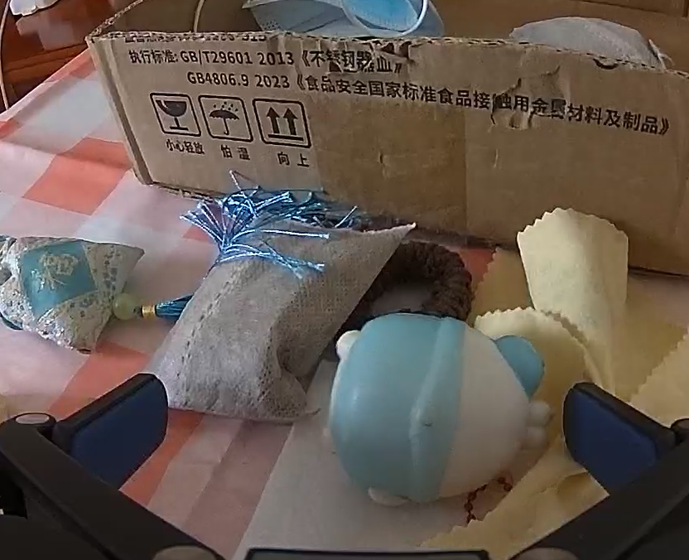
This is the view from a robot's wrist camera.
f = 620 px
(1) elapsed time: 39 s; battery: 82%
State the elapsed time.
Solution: The elapsed time is 39 seconds.
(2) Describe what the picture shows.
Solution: A gripper's two jaws face a checked tablecloth holding a round blue and white toy, a grey pouch, a patterned sachet and yellow cloths, with a cardboard box behind them.
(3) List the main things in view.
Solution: Cardboard box, grey pouch, patterned sachet, round toy, yellow cloths, brown fuzzy ring
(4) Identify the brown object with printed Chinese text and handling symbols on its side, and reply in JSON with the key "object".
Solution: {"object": "cardboard box"}
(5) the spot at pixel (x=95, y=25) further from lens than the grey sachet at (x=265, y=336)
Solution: Yes
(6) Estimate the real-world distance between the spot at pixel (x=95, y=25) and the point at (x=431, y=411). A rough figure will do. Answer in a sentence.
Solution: The spot at pixel (x=95, y=25) and the point at (x=431, y=411) sit about 64 centimetres from each other.
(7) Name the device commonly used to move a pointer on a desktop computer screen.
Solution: A mouse
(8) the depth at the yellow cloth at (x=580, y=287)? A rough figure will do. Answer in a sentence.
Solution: In this image, the depth of the yellow cloth at (x=580, y=287) is roughly 16 centimetres.
